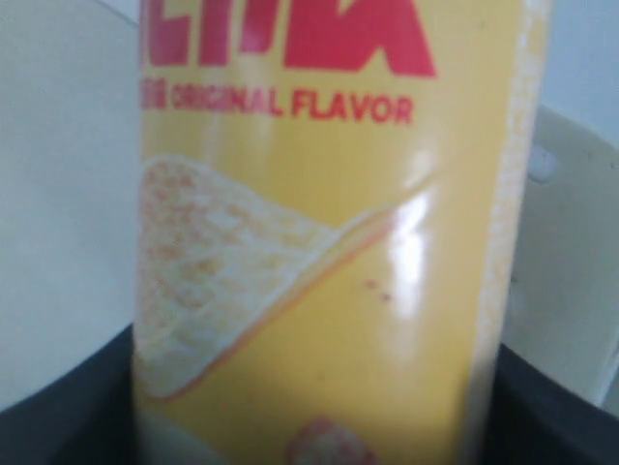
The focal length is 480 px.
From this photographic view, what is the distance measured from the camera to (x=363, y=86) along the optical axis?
0.197 ft

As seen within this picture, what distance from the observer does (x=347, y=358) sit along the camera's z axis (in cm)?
6.5

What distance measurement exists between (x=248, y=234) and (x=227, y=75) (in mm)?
21

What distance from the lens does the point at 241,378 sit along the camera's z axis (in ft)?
0.22

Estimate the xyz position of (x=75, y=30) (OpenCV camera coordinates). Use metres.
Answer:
(-0.268, -0.209, 0.555)

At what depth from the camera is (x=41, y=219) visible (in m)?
0.40

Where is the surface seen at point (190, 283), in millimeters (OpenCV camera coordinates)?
(-17, 10, 68)

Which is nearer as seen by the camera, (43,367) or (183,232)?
(183,232)

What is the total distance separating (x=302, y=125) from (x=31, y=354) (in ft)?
1.15

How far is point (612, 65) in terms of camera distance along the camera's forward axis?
250 millimetres

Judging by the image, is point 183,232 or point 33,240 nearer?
point 183,232

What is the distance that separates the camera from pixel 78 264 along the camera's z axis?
37.6 cm

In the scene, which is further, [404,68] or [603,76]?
[603,76]

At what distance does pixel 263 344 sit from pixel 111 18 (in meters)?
0.61

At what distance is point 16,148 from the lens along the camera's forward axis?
44.6 cm

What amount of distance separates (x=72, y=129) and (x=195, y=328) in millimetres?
457

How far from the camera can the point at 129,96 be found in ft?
1.62

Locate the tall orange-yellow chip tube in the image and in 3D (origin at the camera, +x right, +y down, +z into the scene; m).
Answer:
[329,243], at (0.003, 0.004, 0.063)
